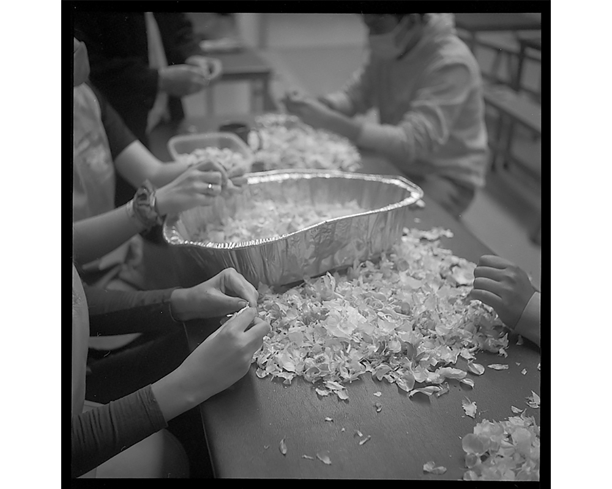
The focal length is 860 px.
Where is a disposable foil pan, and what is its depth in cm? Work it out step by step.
Location: (298, 243)
Edges: (172, 252), (421, 195)
Apparent size = √((421 - 172)² + (252 - 195)²) = 255 px
True size ≈ 41.9 cm
Distance = focal length × true size / apparent size = 860 × 41.9 / 255 = 141.3 cm
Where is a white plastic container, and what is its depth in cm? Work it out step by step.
Location: (210, 142)
Edges: (168, 141), (252, 151)
Apparent size = √((252 - 168)² + (151 - 141)²) = 85 px
True size ≈ 17.1 cm
Distance = focal length × true size / apparent size = 860 × 17.1 / 85 = 173.0 cm
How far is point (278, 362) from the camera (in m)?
1.287
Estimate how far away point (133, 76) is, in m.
1.506
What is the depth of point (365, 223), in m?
1.415
